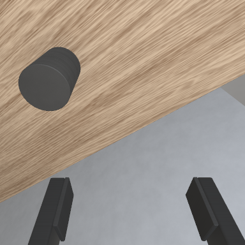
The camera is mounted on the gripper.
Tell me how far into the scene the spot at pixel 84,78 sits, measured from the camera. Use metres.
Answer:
Approximately 0.261 m
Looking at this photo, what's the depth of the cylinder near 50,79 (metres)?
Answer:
Approximately 0.175 m
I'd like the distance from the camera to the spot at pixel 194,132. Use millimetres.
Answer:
Approximately 694 mm
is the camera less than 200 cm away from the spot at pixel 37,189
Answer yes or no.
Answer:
Yes
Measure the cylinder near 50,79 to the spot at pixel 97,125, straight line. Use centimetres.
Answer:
Approximately 14.9 cm
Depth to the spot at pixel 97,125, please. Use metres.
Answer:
Approximately 0.312 m
